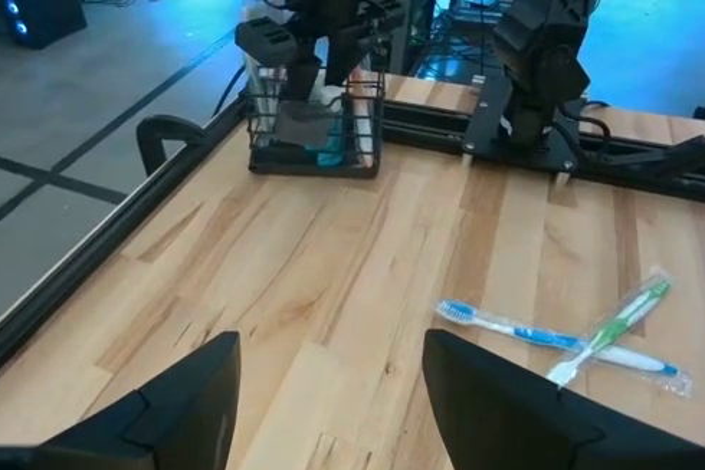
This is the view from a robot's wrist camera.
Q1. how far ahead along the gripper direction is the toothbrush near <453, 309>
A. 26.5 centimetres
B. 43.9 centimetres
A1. A. 26.5 centimetres

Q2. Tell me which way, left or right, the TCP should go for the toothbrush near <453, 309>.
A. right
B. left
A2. A. right

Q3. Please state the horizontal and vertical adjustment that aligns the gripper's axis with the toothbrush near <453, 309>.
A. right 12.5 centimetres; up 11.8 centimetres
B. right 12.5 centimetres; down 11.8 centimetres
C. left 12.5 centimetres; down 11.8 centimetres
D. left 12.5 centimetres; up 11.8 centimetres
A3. B. right 12.5 centimetres; down 11.8 centimetres

